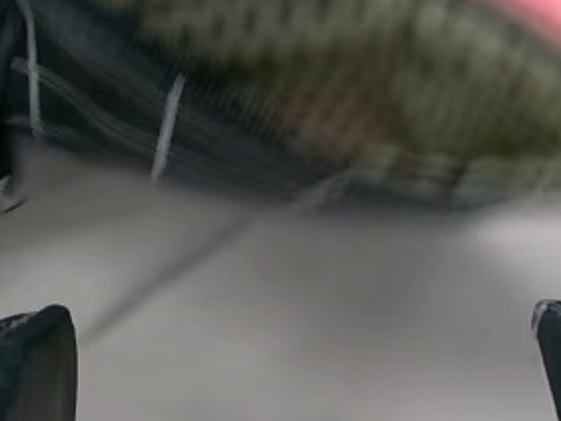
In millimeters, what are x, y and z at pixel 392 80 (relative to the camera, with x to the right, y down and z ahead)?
(26, -31, 193)

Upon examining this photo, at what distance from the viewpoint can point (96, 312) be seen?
215mm

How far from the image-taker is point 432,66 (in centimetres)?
19.1

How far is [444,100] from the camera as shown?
0.19m

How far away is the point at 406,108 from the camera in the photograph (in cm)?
19.5

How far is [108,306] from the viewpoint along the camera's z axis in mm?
217

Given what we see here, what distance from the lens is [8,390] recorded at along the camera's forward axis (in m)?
0.07

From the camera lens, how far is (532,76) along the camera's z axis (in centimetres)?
18.5

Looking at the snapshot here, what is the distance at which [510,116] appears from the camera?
7.41 inches

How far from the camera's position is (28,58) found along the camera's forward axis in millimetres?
158
